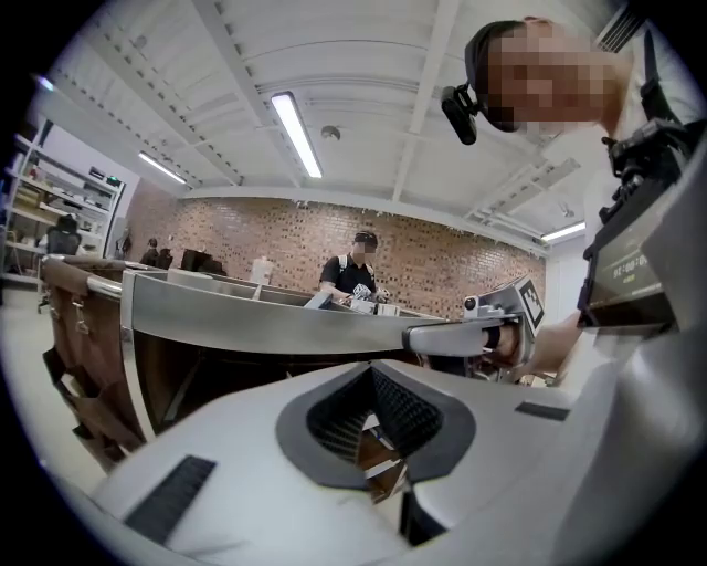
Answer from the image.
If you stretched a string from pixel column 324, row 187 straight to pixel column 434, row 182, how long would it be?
1.83 m
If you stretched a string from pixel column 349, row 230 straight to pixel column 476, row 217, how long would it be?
2.35 m
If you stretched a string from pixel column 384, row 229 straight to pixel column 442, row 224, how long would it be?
1.06 m
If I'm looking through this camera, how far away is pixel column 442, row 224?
2.75 m
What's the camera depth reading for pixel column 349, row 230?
2.69 m
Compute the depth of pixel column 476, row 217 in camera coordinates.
2.63 m
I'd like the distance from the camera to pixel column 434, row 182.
2.20 m
